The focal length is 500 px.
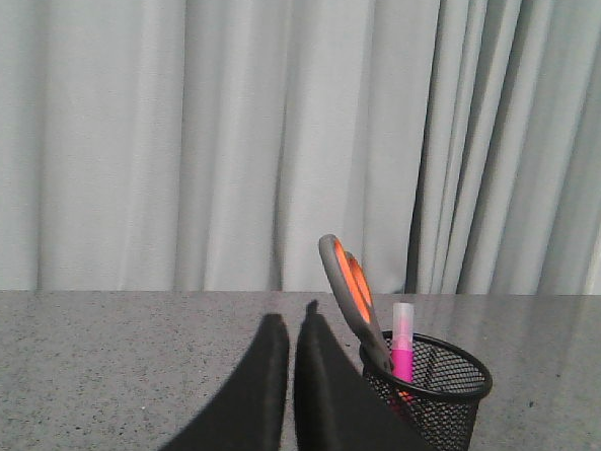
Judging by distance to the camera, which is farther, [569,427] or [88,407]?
[569,427]

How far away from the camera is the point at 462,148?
2.601 feet

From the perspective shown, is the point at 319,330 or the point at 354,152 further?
the point at 354,152

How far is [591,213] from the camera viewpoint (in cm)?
92.2

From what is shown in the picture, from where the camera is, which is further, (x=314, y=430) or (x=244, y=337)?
(x=244, y=337)

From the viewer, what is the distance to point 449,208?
2.650 ft

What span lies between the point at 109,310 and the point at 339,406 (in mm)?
538

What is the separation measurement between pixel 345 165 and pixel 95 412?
0.431 meters

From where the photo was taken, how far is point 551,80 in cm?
81.9

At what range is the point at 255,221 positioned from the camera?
26.40 inches

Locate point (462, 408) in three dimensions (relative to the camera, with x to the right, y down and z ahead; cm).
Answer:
(10.0, 11.2, 31.5)

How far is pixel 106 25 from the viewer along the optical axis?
1.801 ft

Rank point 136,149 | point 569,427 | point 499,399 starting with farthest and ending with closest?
point 136,149 → point 499,399 → point 569,427

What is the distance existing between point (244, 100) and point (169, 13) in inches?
5.00

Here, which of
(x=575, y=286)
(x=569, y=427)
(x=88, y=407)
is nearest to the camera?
(x=88, y=407)

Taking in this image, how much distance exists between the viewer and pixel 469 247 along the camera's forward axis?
2.831 feet

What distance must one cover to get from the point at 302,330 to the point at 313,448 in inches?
1.04

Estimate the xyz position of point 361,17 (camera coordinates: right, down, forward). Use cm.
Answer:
(7.8, -26.7, 63.7)

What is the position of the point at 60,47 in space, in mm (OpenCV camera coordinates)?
(-268, -199, 553)

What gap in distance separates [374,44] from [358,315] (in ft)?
1.585

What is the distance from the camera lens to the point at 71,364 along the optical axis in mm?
451

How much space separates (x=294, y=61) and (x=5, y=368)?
1.555 feet

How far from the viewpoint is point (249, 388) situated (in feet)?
0.265
